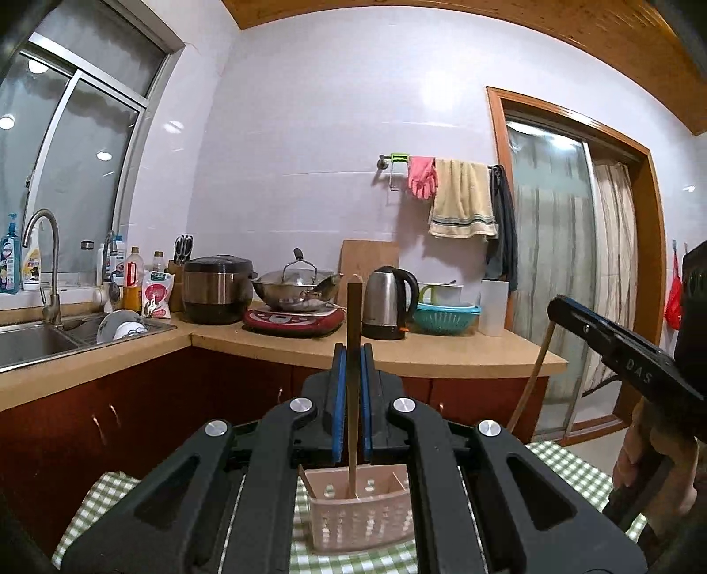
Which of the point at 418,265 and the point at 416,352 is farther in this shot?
the point at 418,265

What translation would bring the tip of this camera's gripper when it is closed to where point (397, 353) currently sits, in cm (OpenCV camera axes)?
(11.8, 15.1, 58.7)

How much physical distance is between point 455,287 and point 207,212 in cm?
133.2

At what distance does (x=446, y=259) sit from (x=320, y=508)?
1.11 metres

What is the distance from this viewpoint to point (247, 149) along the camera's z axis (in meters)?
1.30

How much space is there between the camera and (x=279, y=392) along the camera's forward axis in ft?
2.29

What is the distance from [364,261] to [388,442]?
44.93 inches

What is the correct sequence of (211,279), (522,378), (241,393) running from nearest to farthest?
(522,378)
(241,393)
(211,279)

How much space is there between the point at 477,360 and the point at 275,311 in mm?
653

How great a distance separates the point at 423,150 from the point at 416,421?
1.34 meters

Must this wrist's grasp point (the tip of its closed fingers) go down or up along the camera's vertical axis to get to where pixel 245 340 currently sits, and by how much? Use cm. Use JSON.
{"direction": "down", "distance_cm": 12.5}

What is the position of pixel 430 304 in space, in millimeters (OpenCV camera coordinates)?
(290, 76, 1012)

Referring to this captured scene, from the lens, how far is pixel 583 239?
129.3 cm

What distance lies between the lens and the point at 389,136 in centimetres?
119.6

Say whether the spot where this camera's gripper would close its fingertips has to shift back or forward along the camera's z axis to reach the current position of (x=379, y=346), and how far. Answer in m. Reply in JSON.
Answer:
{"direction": "forward", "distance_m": 0.643}

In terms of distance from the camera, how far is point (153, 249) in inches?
43.94

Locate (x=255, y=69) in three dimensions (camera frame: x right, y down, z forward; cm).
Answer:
(-65.5, -142.7, 129.2)

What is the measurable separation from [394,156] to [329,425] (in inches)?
48.61

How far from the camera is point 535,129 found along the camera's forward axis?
1.24 m

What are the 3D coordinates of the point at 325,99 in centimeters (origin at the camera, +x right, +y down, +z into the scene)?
(-15.7, -101.6, 123.3)

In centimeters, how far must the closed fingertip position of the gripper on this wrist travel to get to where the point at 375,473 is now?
28.6

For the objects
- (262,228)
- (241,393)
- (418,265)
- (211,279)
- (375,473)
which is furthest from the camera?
(262,228)

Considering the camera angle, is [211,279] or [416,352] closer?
[416,352]

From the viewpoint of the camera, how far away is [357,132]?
1.22 meters

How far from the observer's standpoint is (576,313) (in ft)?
0.48

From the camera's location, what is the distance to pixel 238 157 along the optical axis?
1.31 meters
